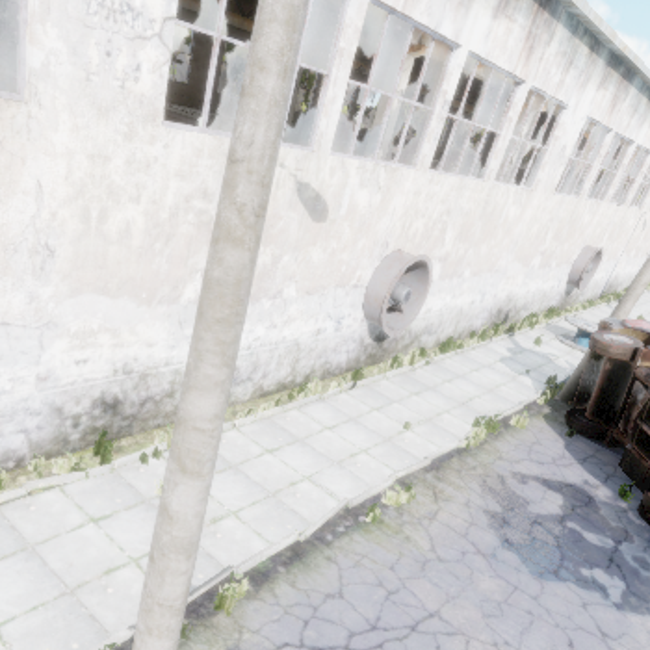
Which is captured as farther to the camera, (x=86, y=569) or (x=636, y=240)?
(x=636, y=240)

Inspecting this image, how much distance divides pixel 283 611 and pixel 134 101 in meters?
7.32

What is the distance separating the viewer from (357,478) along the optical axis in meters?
11.5

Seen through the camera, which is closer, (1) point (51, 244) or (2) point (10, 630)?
(2) point (10, 630)

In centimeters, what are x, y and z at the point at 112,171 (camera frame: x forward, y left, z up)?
(859, 302, 207)

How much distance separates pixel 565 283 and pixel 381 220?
18.7 metres

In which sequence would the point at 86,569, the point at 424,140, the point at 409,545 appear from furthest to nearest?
the point at 424,140 > the point at 409,545 > the point at 86,569

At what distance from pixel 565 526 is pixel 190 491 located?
964 cm

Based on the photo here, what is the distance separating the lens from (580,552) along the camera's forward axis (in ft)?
37.0

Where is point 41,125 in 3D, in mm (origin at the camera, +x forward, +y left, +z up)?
(7595, 3529, 2397)

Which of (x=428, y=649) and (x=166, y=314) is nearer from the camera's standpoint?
(x=428, y=649)

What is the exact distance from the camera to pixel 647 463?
14557mm

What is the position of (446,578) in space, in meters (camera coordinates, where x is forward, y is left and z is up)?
(9.44, -2.00, -4.22)

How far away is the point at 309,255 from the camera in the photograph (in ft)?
42.8

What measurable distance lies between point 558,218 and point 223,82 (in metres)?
27.4

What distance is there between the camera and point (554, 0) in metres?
17.1

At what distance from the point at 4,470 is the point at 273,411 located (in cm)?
584

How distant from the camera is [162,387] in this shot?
11.0 meters

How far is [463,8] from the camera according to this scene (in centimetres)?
1392

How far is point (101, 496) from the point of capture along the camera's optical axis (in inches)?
353

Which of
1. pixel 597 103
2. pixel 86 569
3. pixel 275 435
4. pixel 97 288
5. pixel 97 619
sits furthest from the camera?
pixel 597 103

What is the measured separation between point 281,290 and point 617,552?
28.2ft

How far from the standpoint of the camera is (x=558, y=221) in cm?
2527
